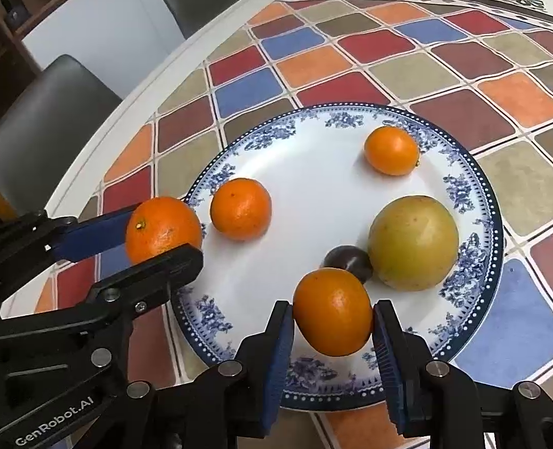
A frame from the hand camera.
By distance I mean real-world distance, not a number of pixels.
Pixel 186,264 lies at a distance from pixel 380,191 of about 13.1 centimetres.
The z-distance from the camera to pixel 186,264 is 13.1 centimetres.
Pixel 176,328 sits 19.9 centimetres from the camera.
